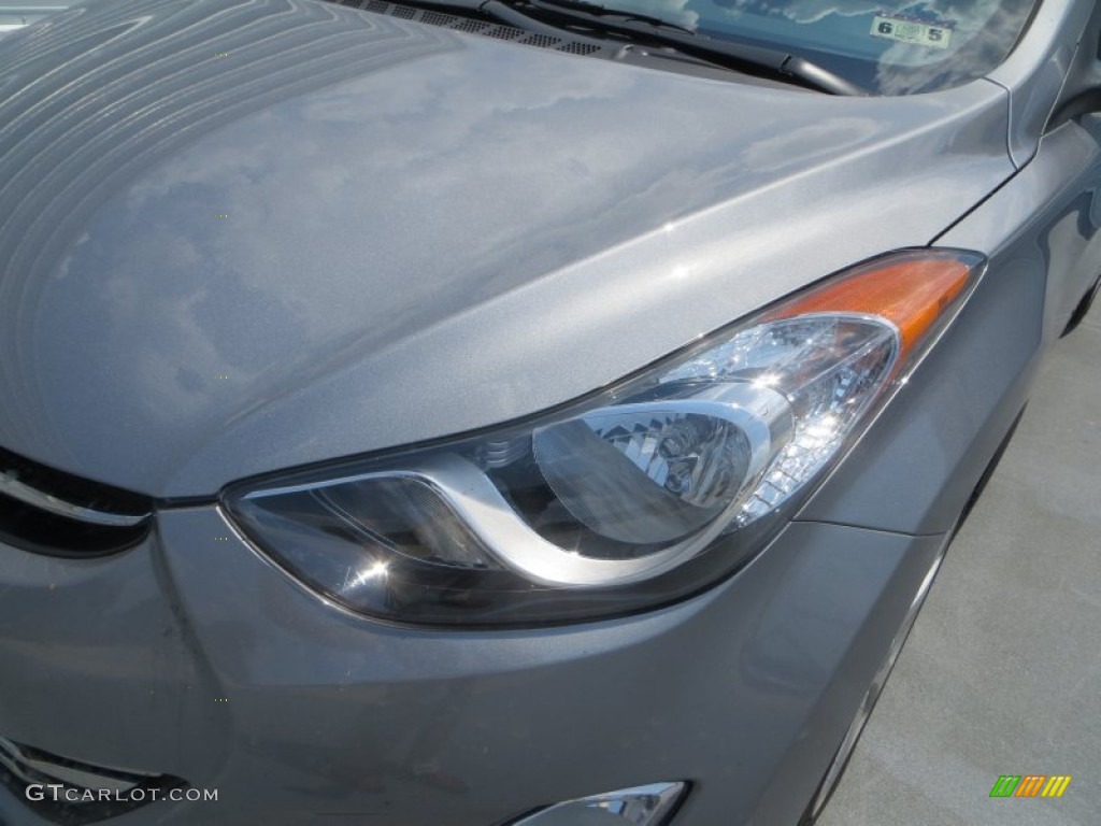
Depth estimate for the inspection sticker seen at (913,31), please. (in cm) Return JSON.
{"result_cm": 186.9}
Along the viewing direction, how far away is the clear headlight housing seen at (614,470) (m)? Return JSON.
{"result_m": 1.319}
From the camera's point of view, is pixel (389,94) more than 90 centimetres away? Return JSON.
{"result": true}
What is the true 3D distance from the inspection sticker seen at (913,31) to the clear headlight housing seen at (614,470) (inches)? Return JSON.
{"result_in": 33.7}
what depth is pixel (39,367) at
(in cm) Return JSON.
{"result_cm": 140.7}
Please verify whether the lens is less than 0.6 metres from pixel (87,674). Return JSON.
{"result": false}
